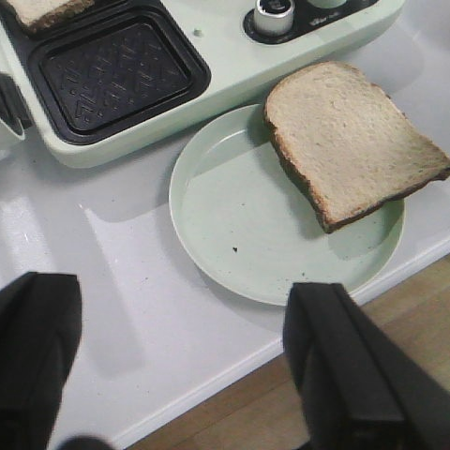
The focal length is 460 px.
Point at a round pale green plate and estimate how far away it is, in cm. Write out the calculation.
Location: (247, 227)
Edge pixels: (180, 155), (368, 280)
Apparent size = √((368 − 180)² + (280 − 155)²) = 226 px
Physical size ≈ 17.6 cm
Depth = focal length × physical size ÷ apparent size = 460 × 17.6 ÷ 226 = 35.8 cm
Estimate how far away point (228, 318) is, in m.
0.346
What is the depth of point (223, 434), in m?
1.014
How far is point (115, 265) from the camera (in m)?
0.370
